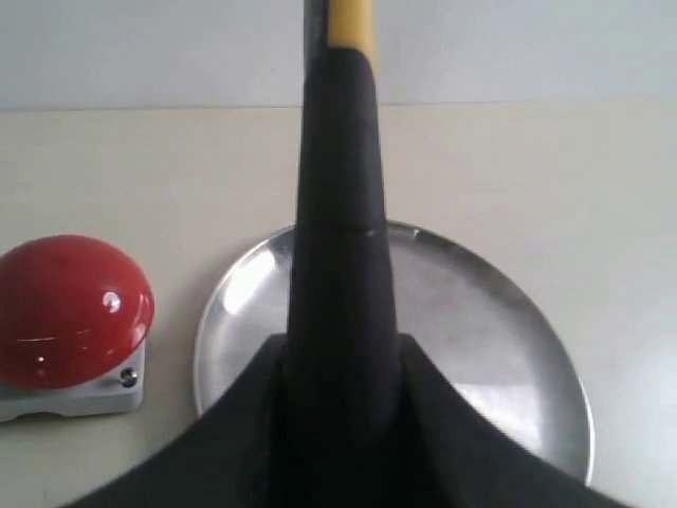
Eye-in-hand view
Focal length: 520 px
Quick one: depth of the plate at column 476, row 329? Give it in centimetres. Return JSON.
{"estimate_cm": 40.0}
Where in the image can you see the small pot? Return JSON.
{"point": null}
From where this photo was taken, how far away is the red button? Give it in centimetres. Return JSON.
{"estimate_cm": 26.4}
